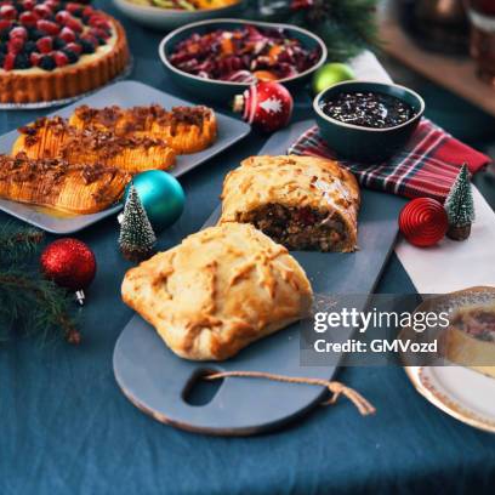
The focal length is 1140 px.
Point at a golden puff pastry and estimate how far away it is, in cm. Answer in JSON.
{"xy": [218, 291], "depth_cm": 112.4}
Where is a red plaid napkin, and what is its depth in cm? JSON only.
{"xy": [407, 165], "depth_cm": 138.2}
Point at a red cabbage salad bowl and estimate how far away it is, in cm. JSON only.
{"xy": [239, 56], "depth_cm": 157.9}
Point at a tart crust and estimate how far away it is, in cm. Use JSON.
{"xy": [32, 80], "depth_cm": 153.9}
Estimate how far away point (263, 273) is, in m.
1.14
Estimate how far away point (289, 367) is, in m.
1.11
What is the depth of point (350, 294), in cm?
120.5
